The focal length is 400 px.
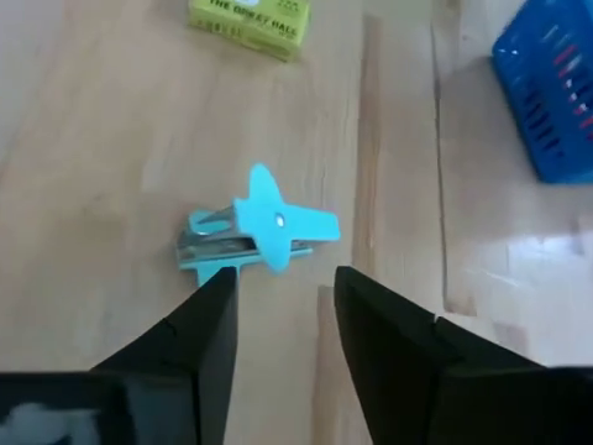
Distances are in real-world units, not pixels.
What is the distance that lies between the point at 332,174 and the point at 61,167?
0.109 meters

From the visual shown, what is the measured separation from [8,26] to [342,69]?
0.147 m

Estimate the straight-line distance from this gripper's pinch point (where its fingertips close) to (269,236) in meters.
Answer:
0.022

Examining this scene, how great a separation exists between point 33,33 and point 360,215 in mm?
153

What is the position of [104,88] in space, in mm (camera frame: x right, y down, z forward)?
(-77, -54, 154)

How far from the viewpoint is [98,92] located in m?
0.152

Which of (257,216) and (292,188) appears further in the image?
(292,188)

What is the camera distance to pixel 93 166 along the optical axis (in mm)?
142

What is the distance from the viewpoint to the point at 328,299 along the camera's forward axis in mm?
161

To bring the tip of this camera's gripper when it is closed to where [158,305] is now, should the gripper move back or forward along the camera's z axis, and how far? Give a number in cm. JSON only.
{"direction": "forward", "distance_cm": 2.7}

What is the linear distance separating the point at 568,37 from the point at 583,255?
0.353ft

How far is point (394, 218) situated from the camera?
0.608 feet

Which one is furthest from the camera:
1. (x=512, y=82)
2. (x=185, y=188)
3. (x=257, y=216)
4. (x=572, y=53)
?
(x=512, y=82)

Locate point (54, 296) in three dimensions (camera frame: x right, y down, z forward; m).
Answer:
(-0.079, 0.024, 0.124)

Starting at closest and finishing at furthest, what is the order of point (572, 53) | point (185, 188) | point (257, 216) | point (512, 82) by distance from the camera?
1. point (257, 216)
2. point (185, 188)
3. point (572, 53)
4. point (512, 82)

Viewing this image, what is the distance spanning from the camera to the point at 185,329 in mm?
69

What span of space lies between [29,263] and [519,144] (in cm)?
24.3

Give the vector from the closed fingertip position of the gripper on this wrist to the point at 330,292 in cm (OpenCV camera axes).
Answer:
(1.3, 0.9, 5.3)

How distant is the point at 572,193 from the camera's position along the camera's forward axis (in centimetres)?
23.5

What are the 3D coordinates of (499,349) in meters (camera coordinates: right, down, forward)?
(0.033, 0.021, 0.070)

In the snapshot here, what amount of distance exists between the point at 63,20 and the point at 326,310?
0.523 ft

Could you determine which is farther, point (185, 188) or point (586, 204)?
point (586, 204)

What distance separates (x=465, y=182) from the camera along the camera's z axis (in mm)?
208

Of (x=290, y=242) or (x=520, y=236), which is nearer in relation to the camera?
(x=290, y=242)

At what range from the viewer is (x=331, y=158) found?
0.600ft

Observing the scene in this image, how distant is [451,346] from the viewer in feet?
0.225

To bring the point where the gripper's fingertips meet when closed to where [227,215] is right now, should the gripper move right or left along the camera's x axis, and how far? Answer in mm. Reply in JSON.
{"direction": "left", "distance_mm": 21}
